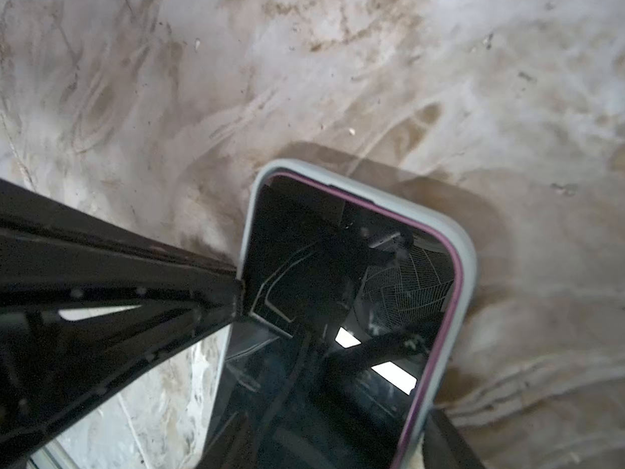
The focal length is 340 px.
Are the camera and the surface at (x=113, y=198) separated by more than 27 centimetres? No.
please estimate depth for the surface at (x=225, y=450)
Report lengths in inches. 3.1 inches.
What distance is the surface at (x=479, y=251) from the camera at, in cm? 8.7 centimetres.
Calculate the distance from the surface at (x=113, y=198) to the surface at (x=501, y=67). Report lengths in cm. 18.2 centimetres.
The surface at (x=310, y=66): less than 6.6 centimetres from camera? No.
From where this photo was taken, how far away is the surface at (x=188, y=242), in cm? 15.4 centimetres.
